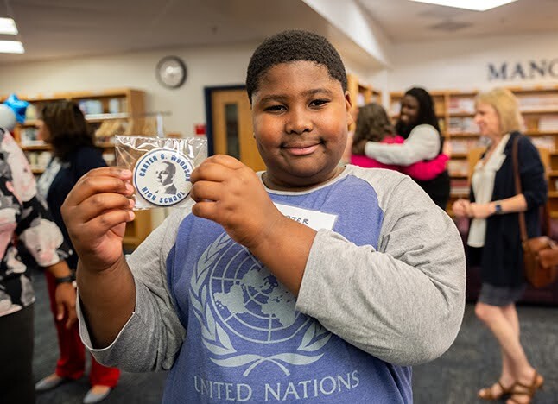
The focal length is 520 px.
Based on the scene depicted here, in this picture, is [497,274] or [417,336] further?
[497,274]

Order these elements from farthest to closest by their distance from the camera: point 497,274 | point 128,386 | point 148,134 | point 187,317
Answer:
point 148,134 → point 128,386 → point 497,274 → point 187,317

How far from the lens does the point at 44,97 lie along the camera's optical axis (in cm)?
807

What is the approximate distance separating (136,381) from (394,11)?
5.62 m

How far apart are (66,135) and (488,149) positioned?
2.28 metres

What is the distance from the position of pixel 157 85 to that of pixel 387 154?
18.7 feet

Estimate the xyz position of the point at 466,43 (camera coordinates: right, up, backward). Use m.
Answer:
(3.12, 2.64, -8.70)

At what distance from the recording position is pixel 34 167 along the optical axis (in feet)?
26.8

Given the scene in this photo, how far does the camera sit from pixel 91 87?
27.4 feet

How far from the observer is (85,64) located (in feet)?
27.2

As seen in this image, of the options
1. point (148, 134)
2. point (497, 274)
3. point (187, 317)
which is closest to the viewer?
point (187, 317)

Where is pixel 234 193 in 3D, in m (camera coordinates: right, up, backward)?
(-0.05, 0.01, -0.62)

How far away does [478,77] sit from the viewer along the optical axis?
8.66 m

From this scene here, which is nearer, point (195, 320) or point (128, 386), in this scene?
point (195, 320)

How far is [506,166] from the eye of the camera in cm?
261

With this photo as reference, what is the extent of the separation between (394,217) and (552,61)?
8.86m

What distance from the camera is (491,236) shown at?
2.65m

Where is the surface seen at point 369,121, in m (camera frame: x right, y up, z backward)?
(0.56, 0.50, -3.24)

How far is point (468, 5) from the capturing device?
16.6 ft

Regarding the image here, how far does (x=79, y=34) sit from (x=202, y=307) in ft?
22.2

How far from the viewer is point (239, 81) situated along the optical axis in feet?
25.1

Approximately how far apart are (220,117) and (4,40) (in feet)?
9.73

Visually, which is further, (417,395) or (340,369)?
(417,395)
